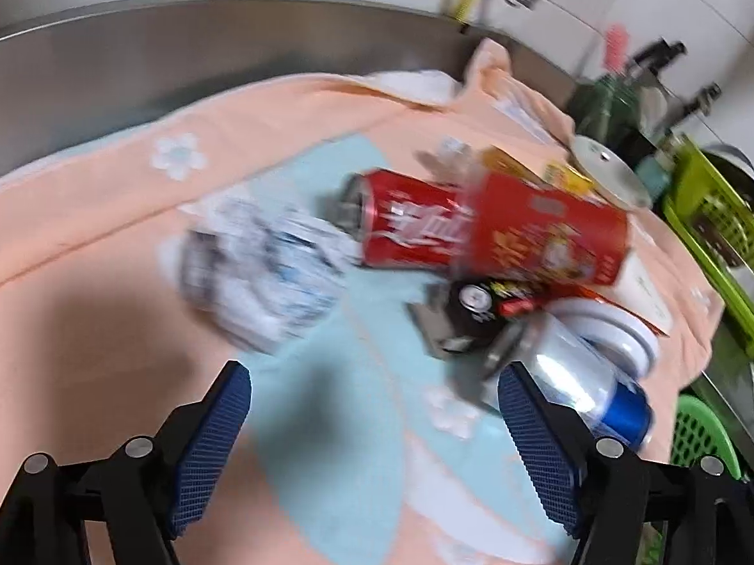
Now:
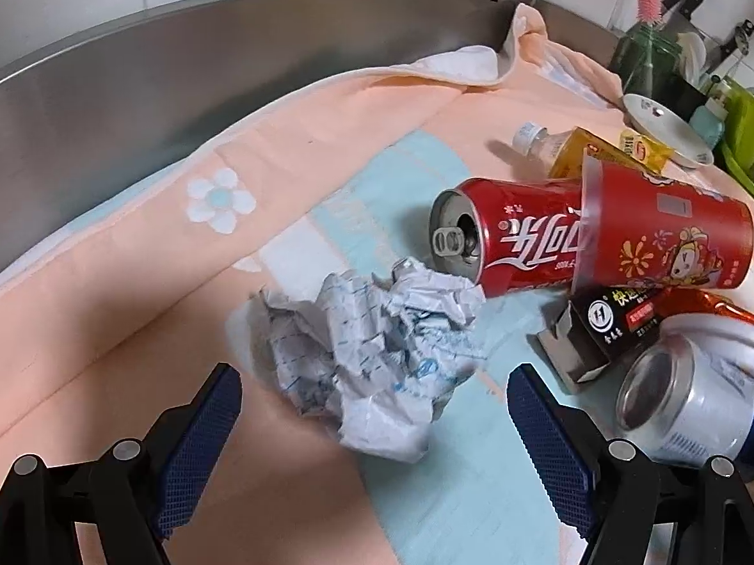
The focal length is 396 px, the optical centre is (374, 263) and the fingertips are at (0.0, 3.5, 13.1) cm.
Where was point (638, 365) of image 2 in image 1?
[500, 336]
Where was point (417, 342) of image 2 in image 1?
[283, 251]
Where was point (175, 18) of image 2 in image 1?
[175, 7]
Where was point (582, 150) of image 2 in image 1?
[491, 165]
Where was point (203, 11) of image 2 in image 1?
[200, 5]
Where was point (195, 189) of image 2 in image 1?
[162, 144]
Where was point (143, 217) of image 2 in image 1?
[117, 157]
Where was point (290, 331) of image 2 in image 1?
[206, 248]
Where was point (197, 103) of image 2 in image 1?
[177, 79]
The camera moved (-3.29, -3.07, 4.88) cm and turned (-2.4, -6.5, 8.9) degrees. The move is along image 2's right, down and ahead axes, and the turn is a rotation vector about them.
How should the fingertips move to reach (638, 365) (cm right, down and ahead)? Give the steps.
In image 1: (500, 336)
Lens distortion: too large to triangulate
Depth by eye ≈ 16.7 cm
Right of the camera ≈ 13.7 cm
Down from the camera ≈ 5.3 cm
From the fingertips = (right, down, depth) - fingertips = (13.7, 5.3, 16.7) - (0.0, 3.5, 13.1) = (13.7, 1.8, 3.6) cm
If I closed now, would that point be between the fingertips? no
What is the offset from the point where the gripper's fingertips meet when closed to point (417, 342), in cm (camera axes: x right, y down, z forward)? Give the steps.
In image 1: (283, 251)
Lens distortion: small
With the camera's turn undone = (283, 251) rotated by (2.4, 6.5, -8.9) degrees = (327, 245)
Shift in y = 245 - 342 = -97 px
Pixels from centre = 245 - 263 = -18 px
Depth = (focal length * move down - pixels from centre * move ahead) / shift = (396 * (-3.07) - (-18) * 4.88) / (-97) = (-1215.72 - (-87.84)) / (-97) = -1127.88 / (-97) = 11.6 cm
Right of the camera = (x - centre x) * depth / focal length = (417 - 374) * 11.6 / 396 = 1.3 cm
Down from the camera = (y - centre y) * depth / focal length = (342 - 263) * 11.6 / 396 = 2.3 cm
From the fingertips = (right, down, depth) - fingertips = (1.3, 2.3, 11.6) - (0.0, 3.5, 13.1) = (1.3, -1.2, -1.5) cm
If I closed now, would that point be between the fingertips? maybe
